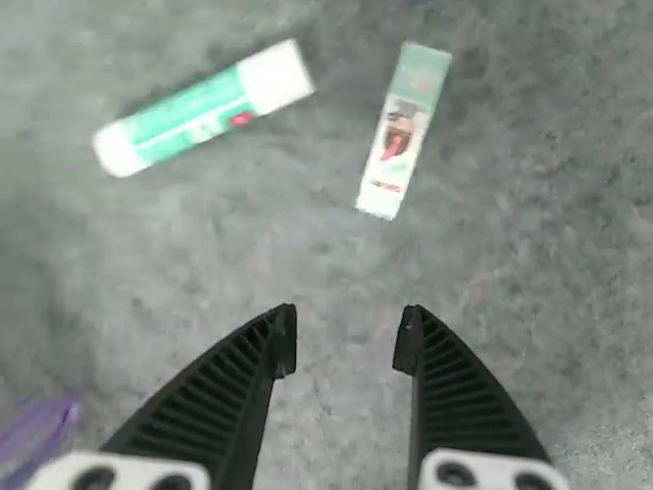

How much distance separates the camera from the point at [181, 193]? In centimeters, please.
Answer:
19.7 centimetres
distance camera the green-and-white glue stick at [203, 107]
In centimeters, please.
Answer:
17.2 centimetres
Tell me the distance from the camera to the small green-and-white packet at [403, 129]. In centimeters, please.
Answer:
16.8 centimetres
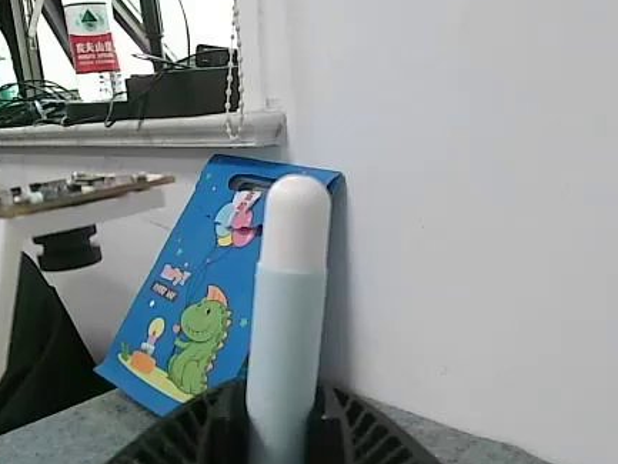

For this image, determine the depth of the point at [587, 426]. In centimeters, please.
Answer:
46.1 centimetres
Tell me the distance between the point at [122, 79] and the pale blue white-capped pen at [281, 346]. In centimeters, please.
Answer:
97.4 centimetres
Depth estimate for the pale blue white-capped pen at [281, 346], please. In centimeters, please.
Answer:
11.9 centimetres
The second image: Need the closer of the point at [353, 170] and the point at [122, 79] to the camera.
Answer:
the point at [353, 170]
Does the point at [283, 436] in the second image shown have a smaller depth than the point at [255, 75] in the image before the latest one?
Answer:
yes
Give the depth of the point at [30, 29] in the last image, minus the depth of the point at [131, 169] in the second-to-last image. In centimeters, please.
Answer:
135.6 centimetres
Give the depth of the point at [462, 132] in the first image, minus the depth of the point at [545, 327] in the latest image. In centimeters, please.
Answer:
-29.2 centimetres
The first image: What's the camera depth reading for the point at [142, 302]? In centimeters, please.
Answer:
21.1 centimetres
